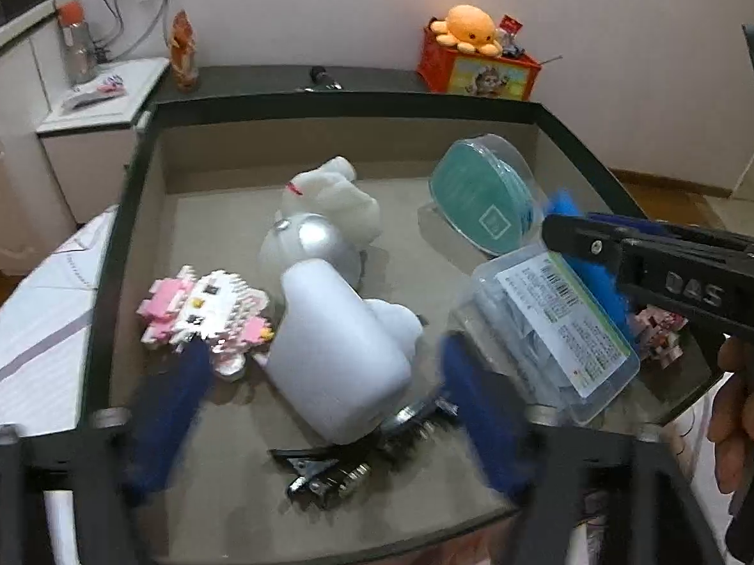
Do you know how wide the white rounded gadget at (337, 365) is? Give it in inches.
~1.8 inches

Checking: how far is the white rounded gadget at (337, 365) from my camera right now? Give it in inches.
~4.7 inches

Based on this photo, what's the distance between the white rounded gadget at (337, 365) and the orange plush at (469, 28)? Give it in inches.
~42.3 inches

